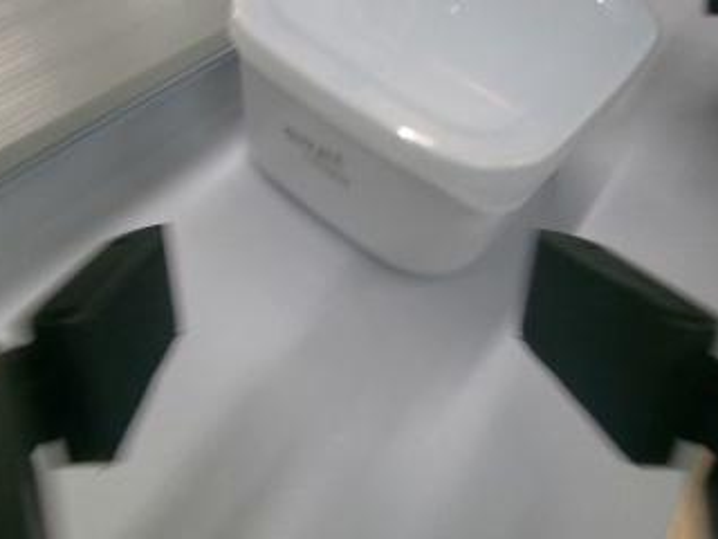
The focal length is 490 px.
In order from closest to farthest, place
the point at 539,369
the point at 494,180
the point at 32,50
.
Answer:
the point at 494,180, the point at 539,369, the point at 32,50

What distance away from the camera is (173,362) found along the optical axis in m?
0.15

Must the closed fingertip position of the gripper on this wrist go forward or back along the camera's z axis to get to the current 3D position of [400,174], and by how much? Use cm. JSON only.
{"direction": "forward", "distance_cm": 2.6}

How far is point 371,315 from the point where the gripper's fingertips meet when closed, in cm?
5.7

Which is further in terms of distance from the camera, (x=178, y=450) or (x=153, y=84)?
(x=153, y=84)

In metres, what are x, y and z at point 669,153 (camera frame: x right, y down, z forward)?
(0.148, -0.055, 0.245)

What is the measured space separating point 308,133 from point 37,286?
0.341 ft

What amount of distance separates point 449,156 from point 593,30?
0.285ft

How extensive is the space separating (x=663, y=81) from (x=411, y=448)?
0.824 ft

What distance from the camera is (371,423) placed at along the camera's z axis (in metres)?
0.15

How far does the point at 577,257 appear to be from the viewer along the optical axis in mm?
89

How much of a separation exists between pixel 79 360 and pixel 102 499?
0.279 feet

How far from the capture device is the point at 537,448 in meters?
0.16

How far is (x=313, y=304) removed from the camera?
0.17 m

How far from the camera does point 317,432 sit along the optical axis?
146 mm

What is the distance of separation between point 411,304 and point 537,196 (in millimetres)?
82

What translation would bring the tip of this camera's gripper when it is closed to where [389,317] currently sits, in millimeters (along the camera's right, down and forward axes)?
(11, 9, 57)

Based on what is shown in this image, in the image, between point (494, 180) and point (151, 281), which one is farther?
point (494, 180)

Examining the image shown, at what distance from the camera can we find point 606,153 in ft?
0.78

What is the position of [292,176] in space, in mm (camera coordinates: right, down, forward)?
(-24, -34, 175)

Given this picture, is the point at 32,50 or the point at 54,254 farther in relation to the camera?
the point at 32,50

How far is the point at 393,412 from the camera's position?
0.504 ft

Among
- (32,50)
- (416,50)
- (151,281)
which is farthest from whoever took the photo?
(32,50)

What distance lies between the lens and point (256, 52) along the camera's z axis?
0.14 metres

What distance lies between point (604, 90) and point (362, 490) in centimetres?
13.8

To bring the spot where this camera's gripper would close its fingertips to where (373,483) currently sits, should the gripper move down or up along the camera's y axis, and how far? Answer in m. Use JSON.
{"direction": "down", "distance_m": 0.054}

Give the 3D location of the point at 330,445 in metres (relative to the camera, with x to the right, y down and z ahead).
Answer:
(-0.009, 0.052, 0.145)
